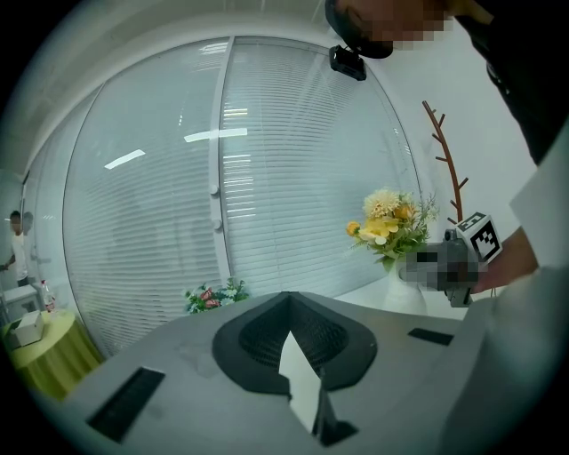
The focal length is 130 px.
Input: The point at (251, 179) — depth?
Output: Its depth is about 16.0 inches.
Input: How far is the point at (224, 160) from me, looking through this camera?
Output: Approximately 15.2 inches.
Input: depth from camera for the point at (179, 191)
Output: Maybe 13.9 inches.
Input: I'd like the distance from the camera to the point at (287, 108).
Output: I'd say 16.9 inches.
